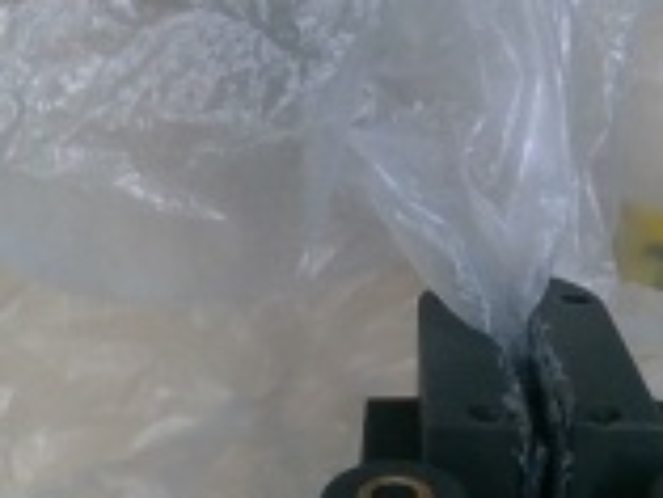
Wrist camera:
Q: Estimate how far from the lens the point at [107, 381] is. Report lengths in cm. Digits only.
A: 21.3
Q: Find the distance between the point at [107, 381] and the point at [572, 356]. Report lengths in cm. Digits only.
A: 14.7
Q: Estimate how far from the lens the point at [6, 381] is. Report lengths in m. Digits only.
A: 0.216
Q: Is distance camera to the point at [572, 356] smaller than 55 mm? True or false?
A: false
